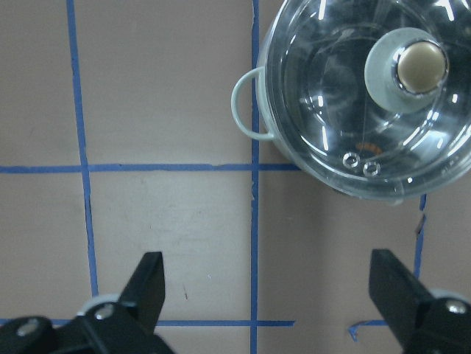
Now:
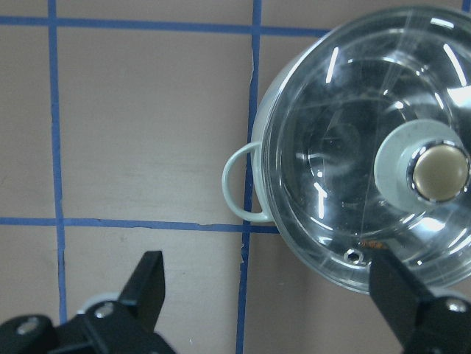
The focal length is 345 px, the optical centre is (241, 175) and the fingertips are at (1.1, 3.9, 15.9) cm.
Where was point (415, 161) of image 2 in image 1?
[398, 61]
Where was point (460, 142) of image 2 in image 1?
[436, 43]
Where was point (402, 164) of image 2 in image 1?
[388, 66]
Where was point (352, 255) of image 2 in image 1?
[349, 158]
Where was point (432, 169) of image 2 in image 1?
[412, 64]
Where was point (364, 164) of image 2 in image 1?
[360, 94]
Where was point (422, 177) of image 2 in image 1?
[405, 73]
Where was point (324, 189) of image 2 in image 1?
[325, 122]
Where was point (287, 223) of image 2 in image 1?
[290, 138]
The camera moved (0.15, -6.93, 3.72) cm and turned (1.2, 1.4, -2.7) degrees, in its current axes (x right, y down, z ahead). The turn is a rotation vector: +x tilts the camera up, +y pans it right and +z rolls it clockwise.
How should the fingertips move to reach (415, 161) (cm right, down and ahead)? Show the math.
Same point in image 1: (398, 61)
Lens distortion: small
Without the rotation = (398, 61) rotated by (-1.2, -1.4, 2.7) degrees = (392, 77)
Disparity in y = 77 − 161 = -84 px
Pixels from centre = 77 − 175 = -98 px
Depth = (focal length × move down − pixels from centre × move ahead) ÷ disparity = (345 × (-6.93) − (-98) × 3.72) ÷ (-84) = (-2390.85 − (-364.56)) ÷ (-84) = -2026.29 ÷ (-84) = 24.1 cm
Right of the camera = (x − centre x) × depth ÷ focal length = (415 − 241) × 24.1 ÷ 345 = 12.2 cm
Down from the camera = (y − centre y) × depth ÷ focal length = (161 − 175) × 24.1 ÷ 345 = -1.0 cm
From the fingertips = (right, down, depth) − fingertips = (12.2, -1.0, 24.1) − (1.1, 3.9, 15.9) = (11.1, -4.9, 8.2) cm
If I closed now, would that point be between the fingertips? no
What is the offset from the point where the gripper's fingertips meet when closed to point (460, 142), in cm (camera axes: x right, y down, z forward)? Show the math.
Same point in image 1: (436, 43)
Lens distortion: small
Without the rotation = (436, 43) rotated by (-1.2, -1.4, 2.7) degrees = (429, 62)
Disparity in y = 62 − 142 = -80 px
Pixels from centre = 62 − 175 = -113 px
Depth = (focal length × move down − pixels from centre × move ahead) ÷ disparity = (345 × (-6.93) − (-113) × 3.72) ÷ (-80) = (-2390.85 − (-420.36)) ÷ (-80) = -1970.49 ÷ (-80) = 24.6 cm
Right of the camera = (x − centre x) × depth ÷ focal length = (460 − 241) × 24.6 ÷ 345 = 15.6 cm
Down from the camera = (y − centre y) × depth ÷ focal length = (142 − 175) × 24.6 ÷ 345 = -2.4 cm
From the fingertips = (right, down, depth) − fingertips = (15.6, -2.4, 24.6) − (1.1, 3.9, 15.9) = (14.5, -6.3, 8.7) cm
If I closed now, would that point be between the fingertips? no
